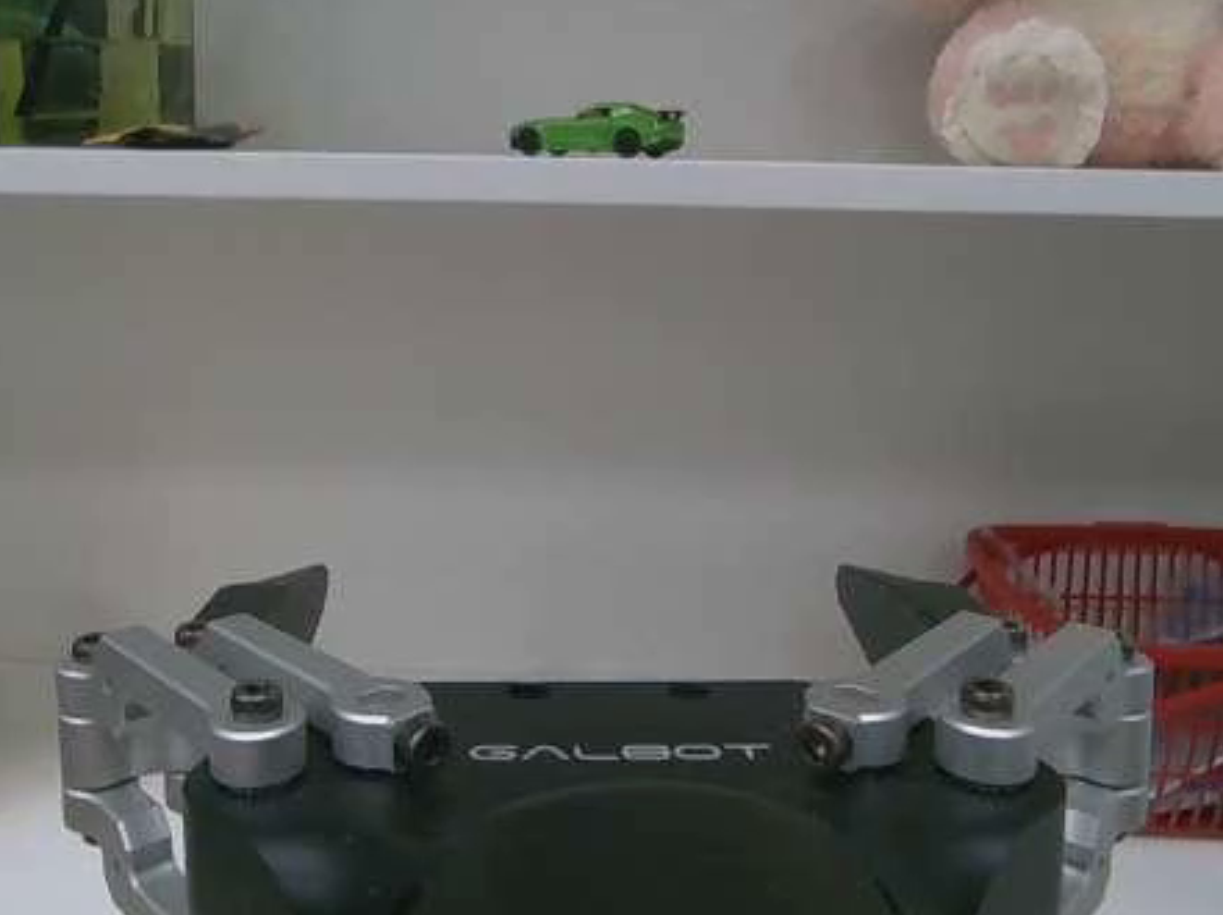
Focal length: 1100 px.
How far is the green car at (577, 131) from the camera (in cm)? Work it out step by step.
Real size ≈ 8.0 cm
Edge pixels: (511, 131), (683, 131)
Size in pixels = 683 - 511 = 172 px
Depth = focal length * real size / size in pixels = 1100 * 8.0 / 172 = 51.2 cm
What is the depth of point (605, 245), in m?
0.686
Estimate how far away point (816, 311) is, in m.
0.692
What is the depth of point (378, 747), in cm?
13.0
